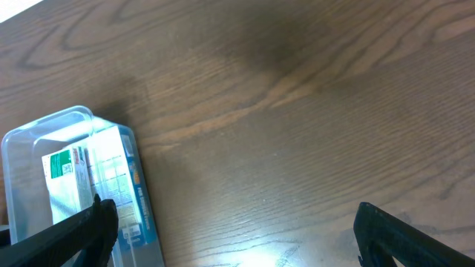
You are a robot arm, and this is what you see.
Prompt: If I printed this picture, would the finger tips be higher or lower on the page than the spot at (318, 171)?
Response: The finger tips are lower in the picture.

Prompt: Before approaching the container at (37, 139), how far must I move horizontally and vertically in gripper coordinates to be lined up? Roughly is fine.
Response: The in-plane displacement from the gripper axis to the container at (37, 139) amounts to 10 inches left and 3 inches down.

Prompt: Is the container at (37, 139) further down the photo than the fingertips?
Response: No.

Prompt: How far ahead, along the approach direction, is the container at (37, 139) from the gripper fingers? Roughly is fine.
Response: Moving straight along its axis, the tool tip reaches the level of the container at (37, 139) after 8 inches.

